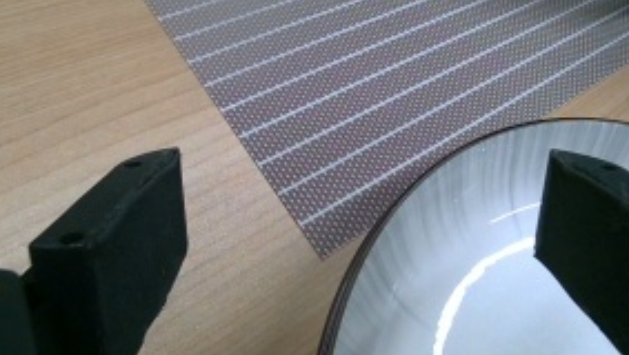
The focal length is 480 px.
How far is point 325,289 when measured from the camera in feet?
0.486

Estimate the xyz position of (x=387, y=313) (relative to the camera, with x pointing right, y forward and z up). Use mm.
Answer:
(19, 124, -34)

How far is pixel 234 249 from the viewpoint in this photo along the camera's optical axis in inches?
5.89

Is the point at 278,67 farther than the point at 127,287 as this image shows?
Yes

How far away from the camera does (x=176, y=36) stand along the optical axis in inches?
7.29

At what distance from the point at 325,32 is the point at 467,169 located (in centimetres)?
9.5

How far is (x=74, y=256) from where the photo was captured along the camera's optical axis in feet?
0.208

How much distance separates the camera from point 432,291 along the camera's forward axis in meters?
0.138

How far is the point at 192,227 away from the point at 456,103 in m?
0.113

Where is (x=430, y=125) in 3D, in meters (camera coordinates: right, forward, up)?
(0.044, 0.185, 0.020)

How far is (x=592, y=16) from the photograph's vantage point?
23.5 centimetres

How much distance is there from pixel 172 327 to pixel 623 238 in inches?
4.38

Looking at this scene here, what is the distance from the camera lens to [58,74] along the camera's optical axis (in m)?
0.169

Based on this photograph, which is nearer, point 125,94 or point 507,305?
point 507,305

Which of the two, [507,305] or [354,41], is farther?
[354,41]

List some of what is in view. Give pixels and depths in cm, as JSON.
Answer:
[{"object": "grey-white plate", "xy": [510, 325], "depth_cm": 14.5}]

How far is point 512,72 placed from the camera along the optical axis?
0.677ft

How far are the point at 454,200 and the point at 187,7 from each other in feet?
0.432
